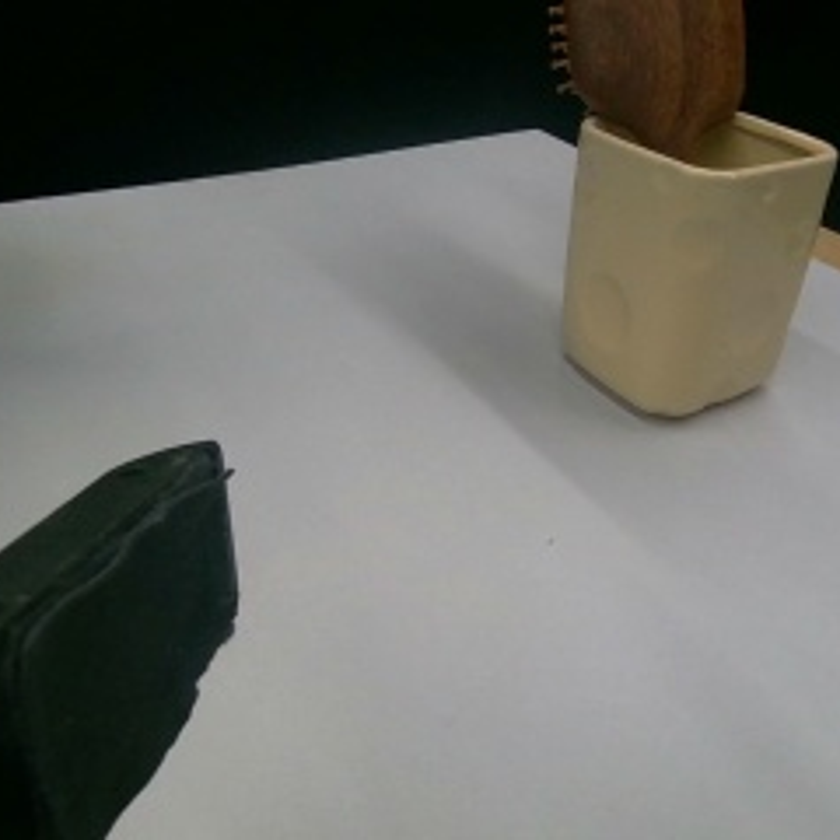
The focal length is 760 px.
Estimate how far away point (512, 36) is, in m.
0.731
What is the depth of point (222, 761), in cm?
19.7
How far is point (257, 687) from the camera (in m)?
0.215
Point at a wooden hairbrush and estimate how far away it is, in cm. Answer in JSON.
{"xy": [649, 54], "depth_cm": 27.9}
